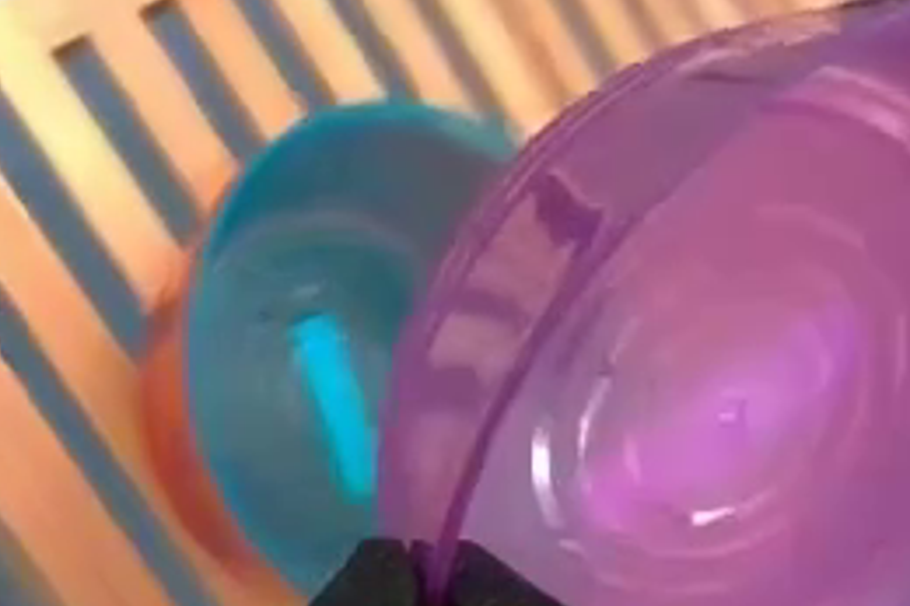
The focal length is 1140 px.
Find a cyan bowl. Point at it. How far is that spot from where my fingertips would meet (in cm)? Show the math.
Where the fingertips would meet: at (422, 595), depth ≈ 11.0 cm
Cyan bowl: at (292, 383), depth ≈ 27.2 cm
Ahead = object depth − fingertip depth = 27.2 − 11.0 = 16.2 cm
Right of the fingertips ≈ -1.6 cm
Down from the fingertips ≈ -2.2 cm
Straight-line distance = √(ahead² + right² + down²) = √(16.2² + (-1.6)² + (-2.2)²) = 16.4 cm
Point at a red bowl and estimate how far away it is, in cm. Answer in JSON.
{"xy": [176, 439], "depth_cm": 25.0}
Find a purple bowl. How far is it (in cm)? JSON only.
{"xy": [908, 387], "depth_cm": 14.7}
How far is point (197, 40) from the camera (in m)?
0.283
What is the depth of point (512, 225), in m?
0.111
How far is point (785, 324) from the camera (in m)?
0.141
